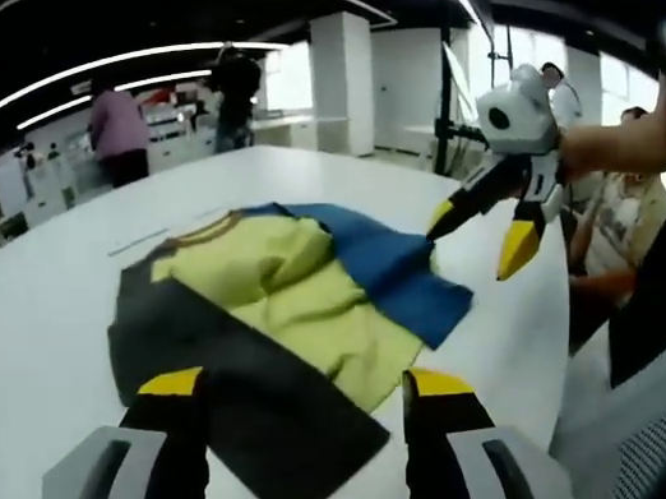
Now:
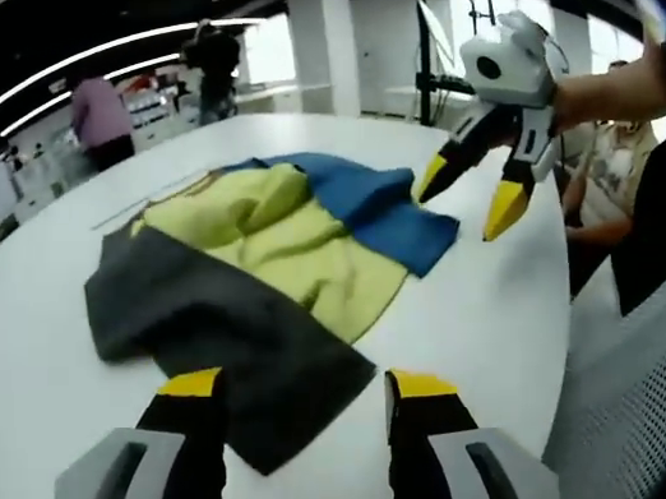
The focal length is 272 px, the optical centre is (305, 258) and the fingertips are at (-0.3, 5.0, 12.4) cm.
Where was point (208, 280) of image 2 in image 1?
[233, 343]
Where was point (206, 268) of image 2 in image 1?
[230, 330]
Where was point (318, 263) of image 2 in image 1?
[340, 332]
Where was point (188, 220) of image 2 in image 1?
[215, 277]
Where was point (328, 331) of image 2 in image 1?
[348, 400]
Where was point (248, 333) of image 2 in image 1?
[274, 402]
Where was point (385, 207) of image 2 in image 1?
[405, 275]
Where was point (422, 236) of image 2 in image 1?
[438, 308]
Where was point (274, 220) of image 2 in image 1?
[297, 279]
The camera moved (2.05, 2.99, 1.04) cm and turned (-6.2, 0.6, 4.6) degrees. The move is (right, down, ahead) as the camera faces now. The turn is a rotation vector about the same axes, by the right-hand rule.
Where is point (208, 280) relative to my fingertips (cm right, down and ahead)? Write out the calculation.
Same point in image 1: (233, 343)
Lens distortion: too large to triangulate
Depth: about 17.0 cm
Right of the camera: about -6.3 cm
Down from the camera: about 1.4 cm
Offset = (right, down, depth) - fingertips = (-6.3, 1.4, 17.0) - (-0.3, 5.0, 12.4) = (-6.0, -3.6, 4.6) cm
Between the fingers? no
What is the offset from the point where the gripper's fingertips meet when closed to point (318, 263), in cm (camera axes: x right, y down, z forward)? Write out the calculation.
Same point in image 1: (340, 332)
Lens distortion: small
With the camera's turn undone = (340, 332) rotated by (6.2, -0.6, -4.6) degrees = (341, 298)
Disparity in y = 298 - 263 = 35 px
Pixels from centre = 298 - 258 = 40 px
Depth = (focal length * move down - pixels from centre * move ahead) / disparity = (272 * 2.99 - 40 * 1.04) / 35 = (813.28 - 41.6) / 35 = 771.68 / 35 = 22.0 cm
Right of the camera = (x - centre x) * depth / focal length = (318 - 305) * 22.0 / 272 = 1.1 cm
Down from the camera = (y - centre y) * depth / focal length = (263 - 258) * 22.0 / 272 = 0.4 cm
Offset = (right, down, depth) - fingertips = (1.1, 0.4, 22.0) - (-0.3, 5.0, 12.4) = (1.4, -4.6, 9.6) cm
Between the fingers? no
